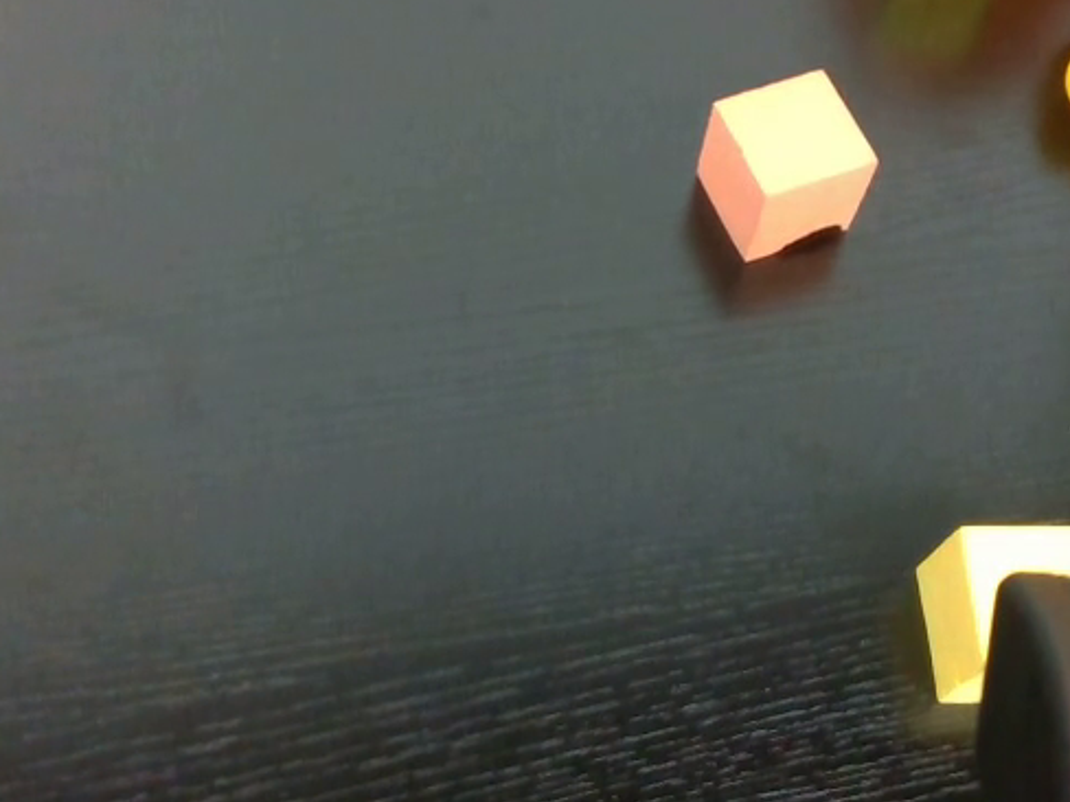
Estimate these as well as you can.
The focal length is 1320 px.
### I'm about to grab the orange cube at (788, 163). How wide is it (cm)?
approx. 5.3 cm

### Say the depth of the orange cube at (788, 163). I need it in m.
approx. 0.391 m

